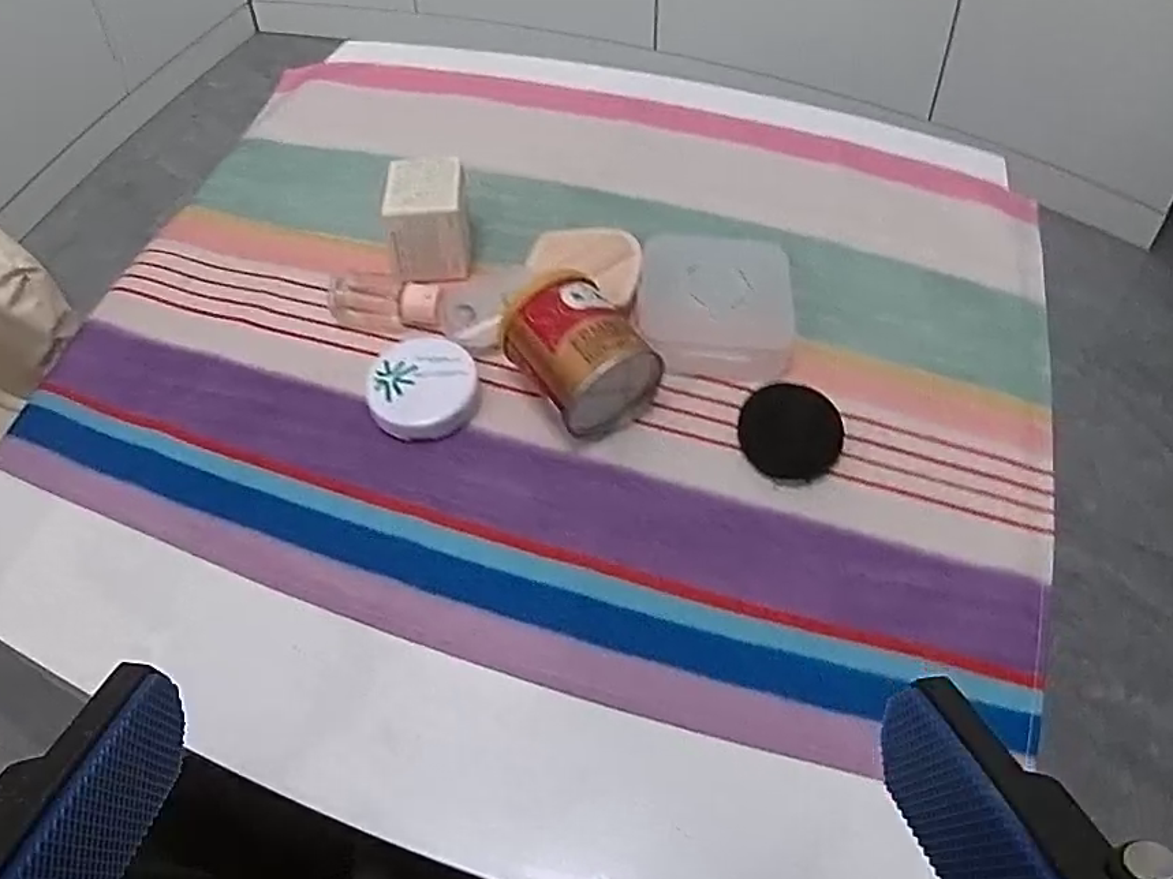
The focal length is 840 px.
### Does the width of the round white compact exceed 30 millimeters?
Yes.

### what move in the camera's directions, left/right, up/down and forward/back, gets the striped cloth near <658, 532> to where the small pink bottle near <387, 300> is?
136 millimeters to the left, then 118 millimeters up, then 78 millimeters forward.

### The location of the round white compact near <424, 392>: how do I move the small pink bottle near <387, 300> there, using the camera's left/right, up/down and forward/back?
26 millimeters to the right, then 53 millimeters down, then 43 millimeters back.

